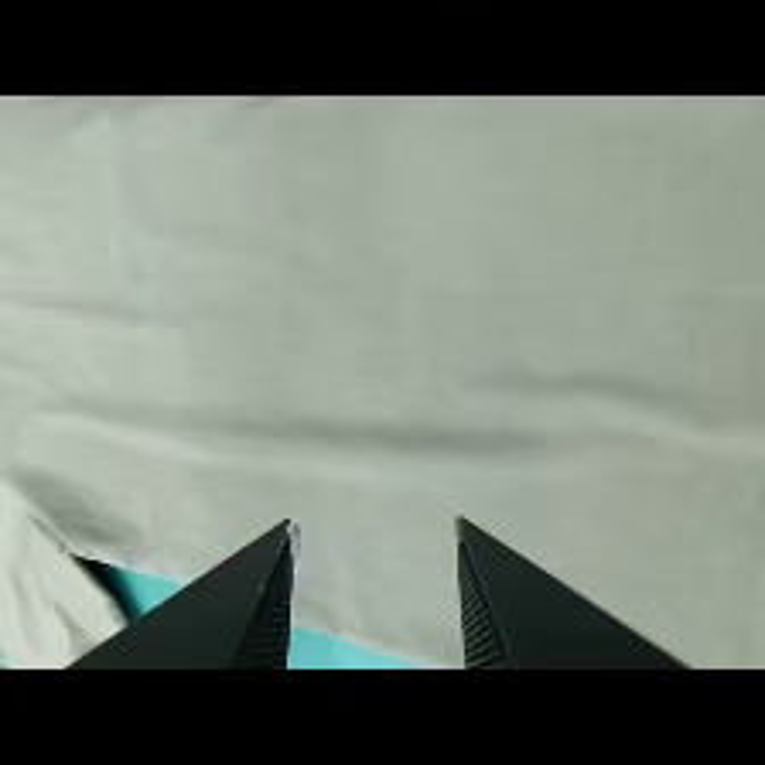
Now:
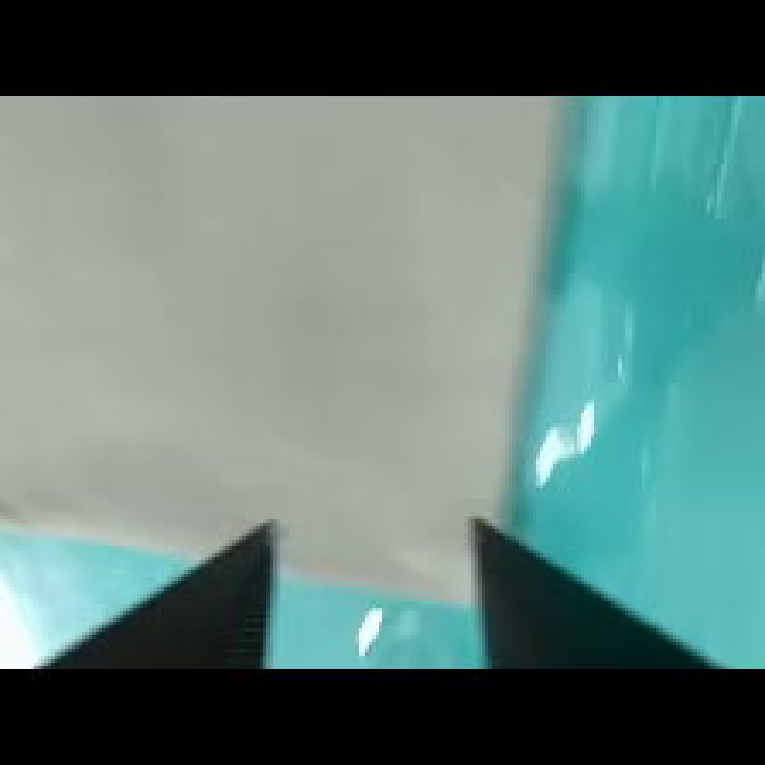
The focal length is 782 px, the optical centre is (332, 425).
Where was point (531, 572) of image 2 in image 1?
on the gripper
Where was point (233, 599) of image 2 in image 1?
on the gripper
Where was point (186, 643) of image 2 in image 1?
on the gripper
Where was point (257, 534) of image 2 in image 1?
on the gripper
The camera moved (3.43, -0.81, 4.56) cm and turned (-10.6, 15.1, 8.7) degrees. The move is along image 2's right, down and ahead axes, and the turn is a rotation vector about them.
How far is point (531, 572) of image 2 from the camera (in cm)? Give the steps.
Same point in image 1: it moves with the camera, so can't triangulate
Depth by eye ≈ 14.2 cm
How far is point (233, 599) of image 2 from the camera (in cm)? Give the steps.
Same point in image 1: it moves with the camera, so can't triangulate
Depth by eye ≈ 12.4 cm
